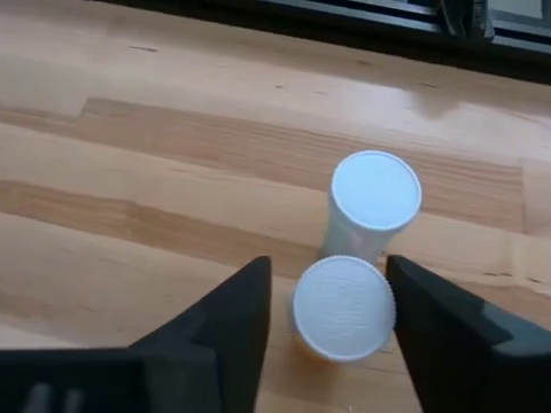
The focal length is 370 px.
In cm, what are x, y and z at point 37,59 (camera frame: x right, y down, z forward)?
(-13.0, -8.1, 20.9)

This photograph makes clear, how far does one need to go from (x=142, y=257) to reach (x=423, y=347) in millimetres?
119

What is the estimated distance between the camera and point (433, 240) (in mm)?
158

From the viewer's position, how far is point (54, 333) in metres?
0.146

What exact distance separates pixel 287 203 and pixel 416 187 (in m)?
0.074

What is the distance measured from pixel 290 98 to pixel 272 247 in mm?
83

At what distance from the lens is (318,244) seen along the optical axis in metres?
0.159

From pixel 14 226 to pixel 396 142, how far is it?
178mm

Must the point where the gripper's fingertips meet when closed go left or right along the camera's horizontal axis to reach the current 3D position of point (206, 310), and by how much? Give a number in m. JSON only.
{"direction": "left", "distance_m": 0.031}

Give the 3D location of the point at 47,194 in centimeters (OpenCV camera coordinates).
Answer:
(-10.2, -0.5, 17.3)

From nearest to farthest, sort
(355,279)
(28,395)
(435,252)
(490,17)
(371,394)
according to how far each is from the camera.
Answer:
1. (28,395)
2. (355,279)
3. (371,394)
4. (435,252)
5. (490,17)

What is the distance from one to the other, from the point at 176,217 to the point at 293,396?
0.287 feet

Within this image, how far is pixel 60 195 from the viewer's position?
0.172 m

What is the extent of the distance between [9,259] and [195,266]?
78 mm

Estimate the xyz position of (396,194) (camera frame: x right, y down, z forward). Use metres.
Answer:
(0.034, -0.003, 0.102)

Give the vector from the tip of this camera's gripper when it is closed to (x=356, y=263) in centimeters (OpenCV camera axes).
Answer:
(0.3, -0.4, -1.5)

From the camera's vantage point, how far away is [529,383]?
0.047 m

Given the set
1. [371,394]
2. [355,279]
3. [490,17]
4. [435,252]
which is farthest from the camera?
[490,17]

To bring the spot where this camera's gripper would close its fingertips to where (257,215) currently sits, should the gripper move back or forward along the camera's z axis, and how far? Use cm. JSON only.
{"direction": "forward", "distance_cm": 5.8}

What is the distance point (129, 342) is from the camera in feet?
0.473

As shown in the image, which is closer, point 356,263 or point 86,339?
point 356,263

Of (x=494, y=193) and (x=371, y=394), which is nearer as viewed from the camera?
(x=371, y=394)

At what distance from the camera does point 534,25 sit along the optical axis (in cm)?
19.3

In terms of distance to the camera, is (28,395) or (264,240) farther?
(264,240)

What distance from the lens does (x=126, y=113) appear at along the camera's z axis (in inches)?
7.56

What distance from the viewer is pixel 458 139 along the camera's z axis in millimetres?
182

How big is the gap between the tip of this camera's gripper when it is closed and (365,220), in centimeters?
1.9
